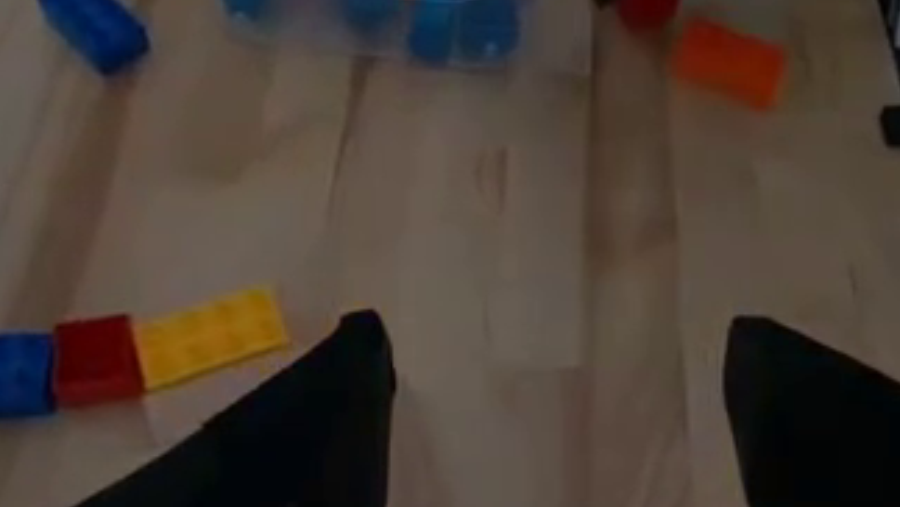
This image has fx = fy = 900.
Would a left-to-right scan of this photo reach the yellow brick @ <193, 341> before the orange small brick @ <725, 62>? Yes
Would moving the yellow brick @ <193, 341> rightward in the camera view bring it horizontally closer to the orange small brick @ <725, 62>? Yes
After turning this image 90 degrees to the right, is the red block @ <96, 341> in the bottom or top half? Top
